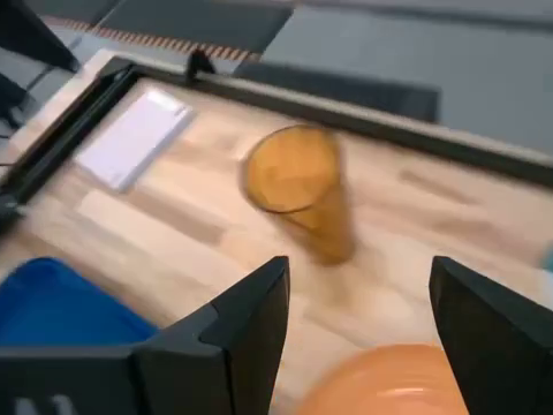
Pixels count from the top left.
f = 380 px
Please check if the fingers are aligned to the cup within 4cm. Answer in JSON.
Answer:
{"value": false}
How far is the cup beyond where the jaws currently end, along the gripper axis? Measure in centimetres. No need to be exact. Answer in JSON.
Answer:
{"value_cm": 24}
